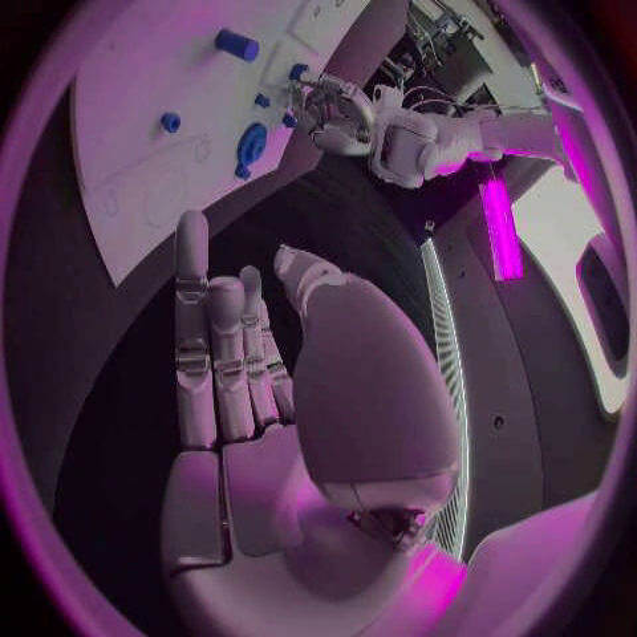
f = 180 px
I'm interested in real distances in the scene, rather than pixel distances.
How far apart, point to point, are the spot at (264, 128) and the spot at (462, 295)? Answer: Approximately 222.1 cm.
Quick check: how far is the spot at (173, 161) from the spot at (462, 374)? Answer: Approximately 192.4 cm.
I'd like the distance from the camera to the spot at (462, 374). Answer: Approximately 123.7 cm.
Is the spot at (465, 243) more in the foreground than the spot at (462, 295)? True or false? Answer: False.
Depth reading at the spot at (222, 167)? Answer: Approximately 21.3 cm.
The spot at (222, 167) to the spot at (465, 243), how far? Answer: Approximately 280.7 cm.
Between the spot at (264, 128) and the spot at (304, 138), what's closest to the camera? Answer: The spot at (264, 128).
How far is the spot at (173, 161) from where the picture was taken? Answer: Approximately 12.7 cm.
